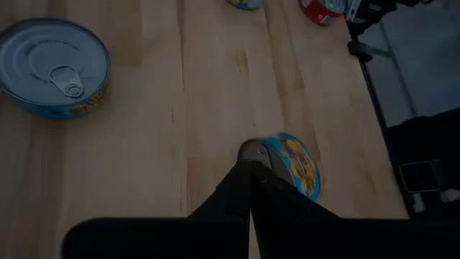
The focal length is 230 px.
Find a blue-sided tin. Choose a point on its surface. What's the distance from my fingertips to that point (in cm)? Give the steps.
Where the fingertips would meet: at (253, 172), depth ≈ 11.0 cm
Blue-sided tin: at (54, 60), depth ≈ 19.8 cm
Ahead = object depth − fingertip depth = 19.8 − 11.0 = 8.8 cm
Right of the fingertips ≈ -16.2 cm
Down from the fingertips ≈ -8.0 cm
Total distance = √(ahead² + right² + down²) = √(8.8² + (-16.2)² + (-8.0)²) = 20.1 cm
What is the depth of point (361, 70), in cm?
42.5
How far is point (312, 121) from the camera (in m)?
0.336
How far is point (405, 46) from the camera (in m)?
2.395
